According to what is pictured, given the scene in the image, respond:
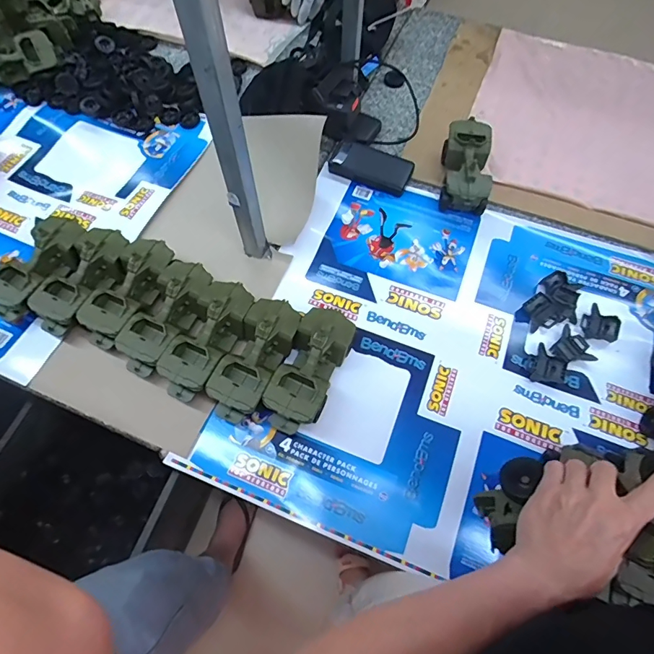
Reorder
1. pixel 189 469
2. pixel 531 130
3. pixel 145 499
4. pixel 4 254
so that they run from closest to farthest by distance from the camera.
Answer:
pixel 189 469
pixel 4 254
pixel 531 130
pixel 145 499

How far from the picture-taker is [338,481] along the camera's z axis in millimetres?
599

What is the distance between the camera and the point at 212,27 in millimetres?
404

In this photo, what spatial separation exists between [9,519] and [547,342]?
1.246 metres

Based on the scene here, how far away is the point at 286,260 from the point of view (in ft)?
2.453

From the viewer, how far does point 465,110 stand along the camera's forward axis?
888mm

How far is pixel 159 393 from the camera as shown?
2.159 feet

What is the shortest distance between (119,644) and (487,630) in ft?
1.351

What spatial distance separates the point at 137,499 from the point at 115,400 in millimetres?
540

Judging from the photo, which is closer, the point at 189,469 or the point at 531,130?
the point at 189,469

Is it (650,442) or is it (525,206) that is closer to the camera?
(650,442)

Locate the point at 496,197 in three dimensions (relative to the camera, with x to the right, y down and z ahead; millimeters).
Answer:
(334, -255, 836)

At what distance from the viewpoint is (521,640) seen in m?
0.346

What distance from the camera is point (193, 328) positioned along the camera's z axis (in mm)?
684

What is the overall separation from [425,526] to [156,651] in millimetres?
365

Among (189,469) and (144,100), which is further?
(144,100)

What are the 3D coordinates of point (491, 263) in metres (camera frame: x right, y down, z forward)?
(0.292, -0.112, 0.756)

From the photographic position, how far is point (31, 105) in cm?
89.0

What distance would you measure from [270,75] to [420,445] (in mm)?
727

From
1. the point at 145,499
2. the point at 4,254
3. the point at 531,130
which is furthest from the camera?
the point at 145,499

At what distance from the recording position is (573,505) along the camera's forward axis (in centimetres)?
33.9

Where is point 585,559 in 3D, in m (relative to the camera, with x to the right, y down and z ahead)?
(0.196, 0.176, 0.323)

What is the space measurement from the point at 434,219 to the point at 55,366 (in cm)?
68.5
